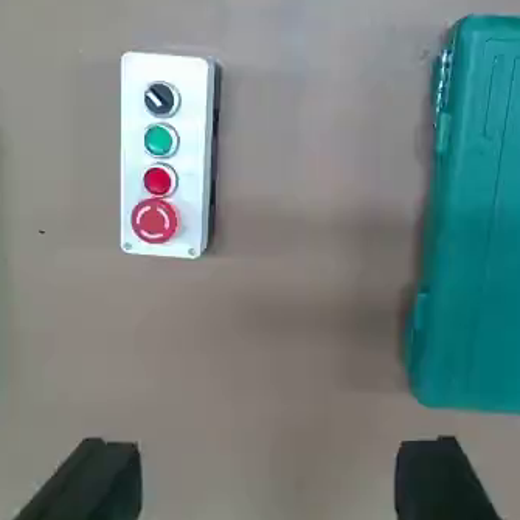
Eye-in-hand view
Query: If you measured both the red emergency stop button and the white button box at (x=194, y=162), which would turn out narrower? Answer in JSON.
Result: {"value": "red emergency stop button"}
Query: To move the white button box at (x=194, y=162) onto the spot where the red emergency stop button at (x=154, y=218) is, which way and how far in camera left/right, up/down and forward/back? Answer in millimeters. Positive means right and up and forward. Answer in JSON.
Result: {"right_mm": -35, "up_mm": -47, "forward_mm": 2}
